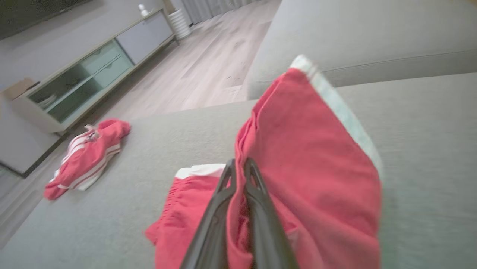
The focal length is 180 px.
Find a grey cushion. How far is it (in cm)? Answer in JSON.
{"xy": [373, 40], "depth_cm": 38.0}
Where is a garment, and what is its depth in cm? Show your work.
Position in the image: (93, 147)
Edges: (53, 199), (116, 119)
Apparent size = sqrt((116 - 53)**2 + (199 - 119)**2) = 102 px
Real size ~ 21.7 cm
Depth = focal length * real size / apparent size = 180 * 21.7 / 102 = 38.3 cm
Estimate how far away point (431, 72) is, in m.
0.33
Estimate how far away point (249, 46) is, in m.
1.63
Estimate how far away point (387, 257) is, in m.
0.13
